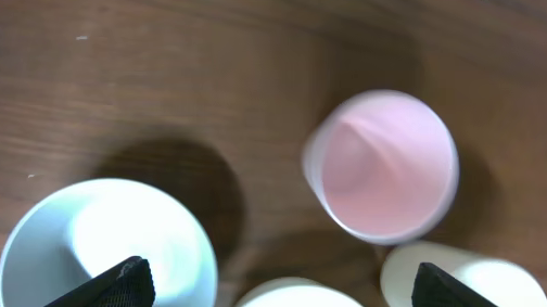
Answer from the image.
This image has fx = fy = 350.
the white bowl at (105,220) left/right of gripper: left
